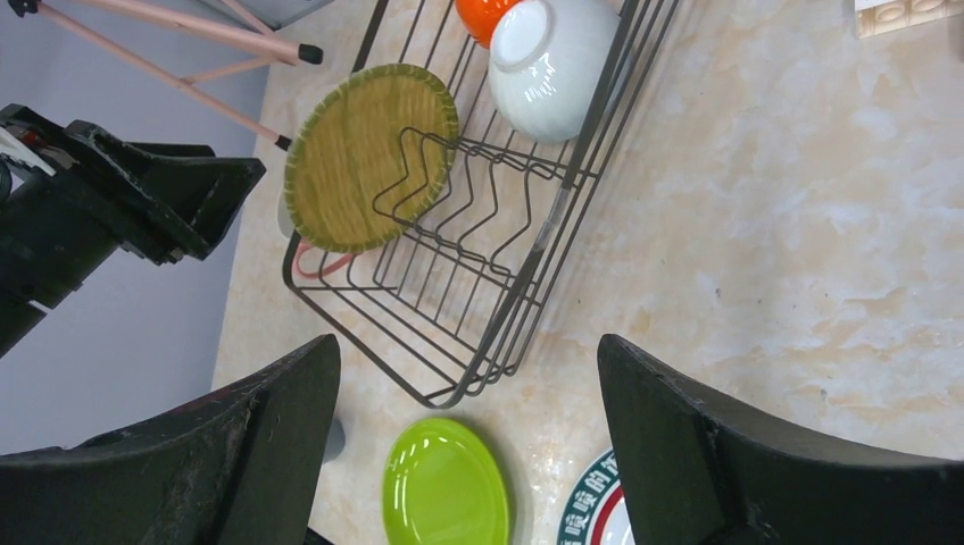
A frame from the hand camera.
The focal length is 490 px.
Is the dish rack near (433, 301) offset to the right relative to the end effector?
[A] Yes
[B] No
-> B
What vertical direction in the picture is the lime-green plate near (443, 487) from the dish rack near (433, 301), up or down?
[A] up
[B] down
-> B
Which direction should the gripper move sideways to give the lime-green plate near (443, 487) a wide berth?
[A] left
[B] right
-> B
